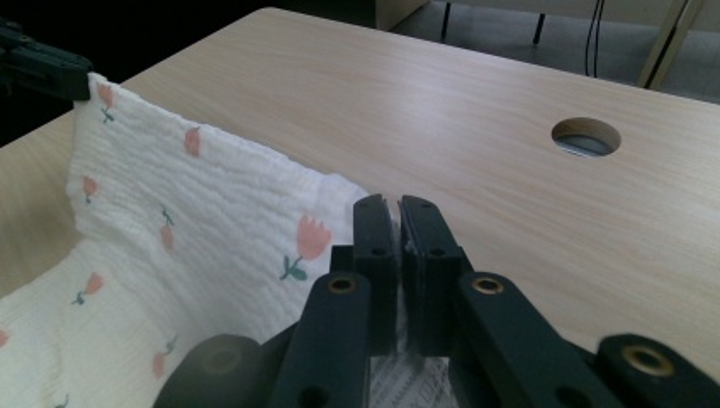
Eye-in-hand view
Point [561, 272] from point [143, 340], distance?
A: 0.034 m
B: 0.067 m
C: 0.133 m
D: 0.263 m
D
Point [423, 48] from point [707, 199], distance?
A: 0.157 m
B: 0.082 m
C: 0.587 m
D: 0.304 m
D
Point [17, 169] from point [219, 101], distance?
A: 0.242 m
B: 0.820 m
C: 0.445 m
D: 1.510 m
A
